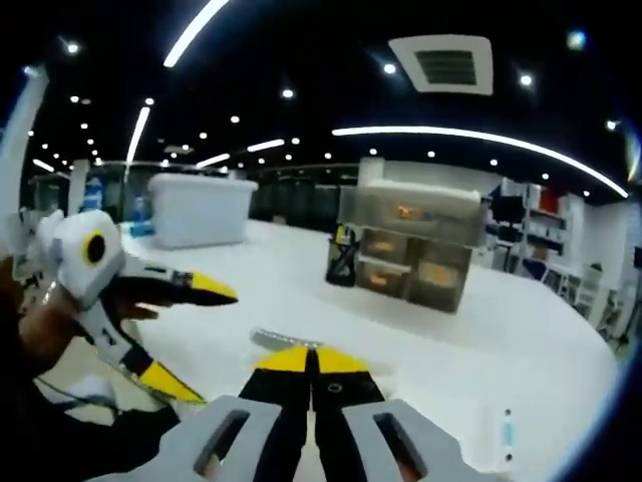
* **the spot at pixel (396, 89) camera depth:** 228.8 centimetres.
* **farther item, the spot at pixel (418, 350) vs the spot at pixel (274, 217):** The spot at pixel (274, 217).
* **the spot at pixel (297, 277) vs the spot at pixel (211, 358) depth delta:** 31.0 centimetres.
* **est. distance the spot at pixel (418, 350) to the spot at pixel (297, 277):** 32.6 centimetres.
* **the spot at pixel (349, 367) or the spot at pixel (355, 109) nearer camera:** The spot at pixel (349, 367).
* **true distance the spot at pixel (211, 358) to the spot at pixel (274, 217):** 611.7 centimetres.
